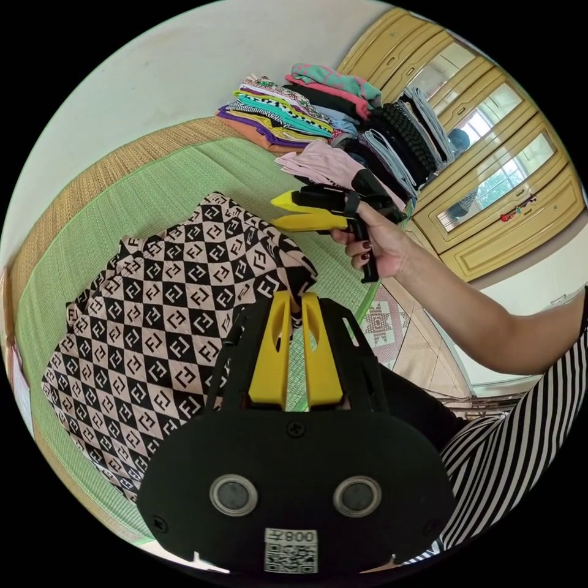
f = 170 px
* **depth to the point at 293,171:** 0.41 m
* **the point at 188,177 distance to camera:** 0.29 m
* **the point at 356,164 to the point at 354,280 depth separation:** 0.13 m
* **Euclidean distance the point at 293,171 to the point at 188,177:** 0.28 m
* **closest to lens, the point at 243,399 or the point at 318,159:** the point at 243,399
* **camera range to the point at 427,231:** 0.92 m
